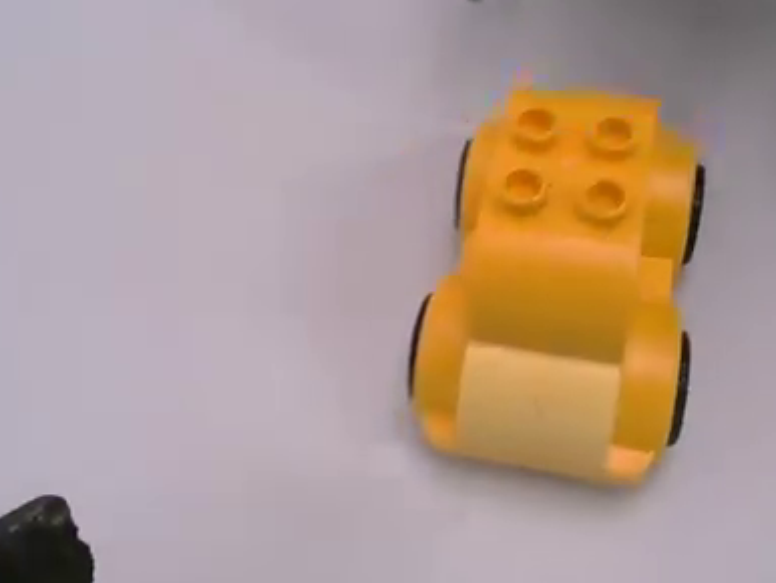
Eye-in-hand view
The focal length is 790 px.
The yellow assembly at column 549, row 350 sideways from the fingers: how far?
=> right: 19 mm
How much further along its pointing direction must the tool tip go to reach the level of the yellow assembly at column 549, row 350?
=> 65 mm
